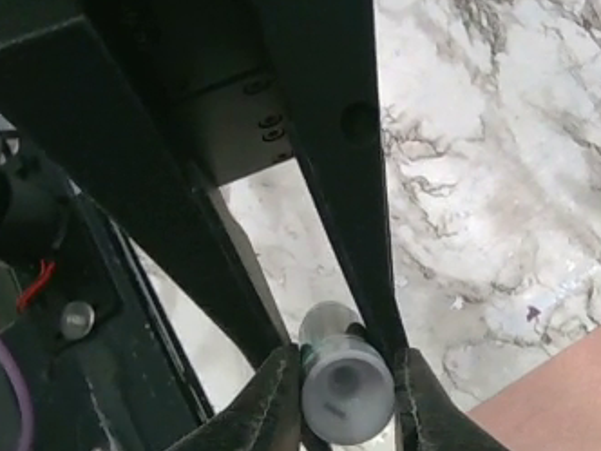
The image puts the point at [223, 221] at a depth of 15.1cm.
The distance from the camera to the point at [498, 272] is 42.2cm.
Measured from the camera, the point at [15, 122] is 12.0cm away.
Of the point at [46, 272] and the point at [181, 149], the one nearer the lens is the point at [181, 149].
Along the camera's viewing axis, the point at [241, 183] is 52.5cm out.
